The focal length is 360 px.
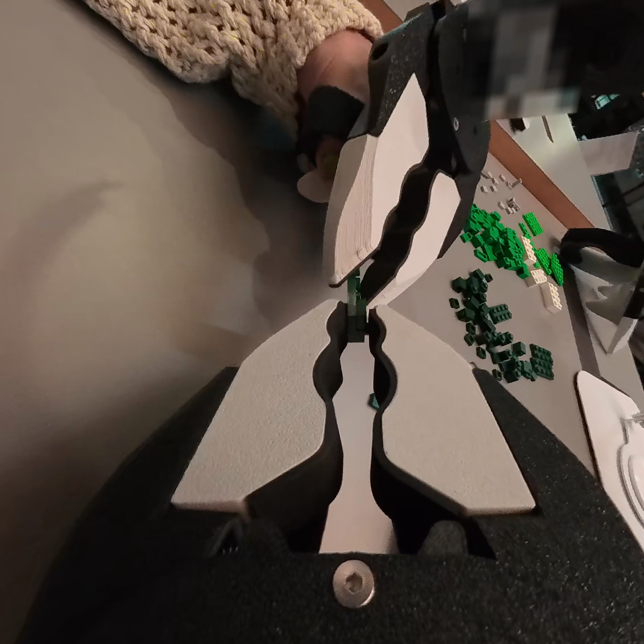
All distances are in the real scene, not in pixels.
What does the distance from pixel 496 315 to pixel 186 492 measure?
1.008 feet

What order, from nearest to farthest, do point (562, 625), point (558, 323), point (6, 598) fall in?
point (562, 625) < point (6, 598) < point (558, 323)

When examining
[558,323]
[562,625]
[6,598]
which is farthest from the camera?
[558,323]

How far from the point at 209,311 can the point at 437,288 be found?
0.604 ft

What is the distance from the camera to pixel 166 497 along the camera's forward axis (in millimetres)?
66

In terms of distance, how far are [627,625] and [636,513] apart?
0.403m

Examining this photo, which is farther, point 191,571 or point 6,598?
point 6,598

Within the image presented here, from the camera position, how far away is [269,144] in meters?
0.242

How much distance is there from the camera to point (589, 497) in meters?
0.059

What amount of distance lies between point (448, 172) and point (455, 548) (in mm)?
177

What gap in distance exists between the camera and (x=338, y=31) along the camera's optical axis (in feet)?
0.655

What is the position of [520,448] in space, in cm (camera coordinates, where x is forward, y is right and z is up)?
(6.9, 4.1, -2.6)

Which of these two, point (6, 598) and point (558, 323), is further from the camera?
point (558, 323)

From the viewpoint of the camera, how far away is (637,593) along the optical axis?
0.046 m

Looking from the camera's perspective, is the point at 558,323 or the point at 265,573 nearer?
the point at 265,573

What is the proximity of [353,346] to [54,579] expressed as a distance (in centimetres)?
16.9

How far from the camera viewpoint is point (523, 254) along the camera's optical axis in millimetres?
396

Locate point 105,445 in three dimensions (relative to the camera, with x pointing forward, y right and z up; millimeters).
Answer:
(133, -74, -44)

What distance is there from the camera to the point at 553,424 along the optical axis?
0.302 meters

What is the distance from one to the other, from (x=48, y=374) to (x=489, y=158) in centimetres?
51.9

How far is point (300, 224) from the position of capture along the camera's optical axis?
0.229 metres

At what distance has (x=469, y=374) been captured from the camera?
0.292ft

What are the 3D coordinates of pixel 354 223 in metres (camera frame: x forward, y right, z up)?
(0.136, 0.013, 0.037)
